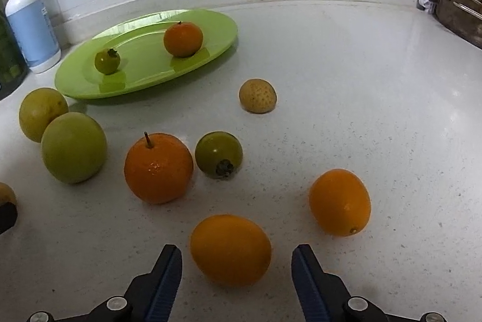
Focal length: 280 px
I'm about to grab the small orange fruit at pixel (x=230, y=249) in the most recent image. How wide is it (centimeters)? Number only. 3.7
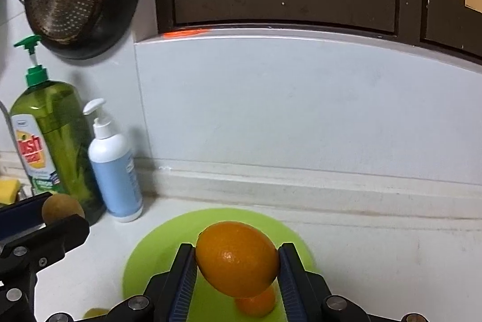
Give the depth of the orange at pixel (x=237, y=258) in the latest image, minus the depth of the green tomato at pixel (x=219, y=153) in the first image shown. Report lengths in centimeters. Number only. -5.1
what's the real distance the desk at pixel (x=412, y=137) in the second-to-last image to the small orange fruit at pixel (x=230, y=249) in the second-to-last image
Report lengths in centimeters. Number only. 17.1
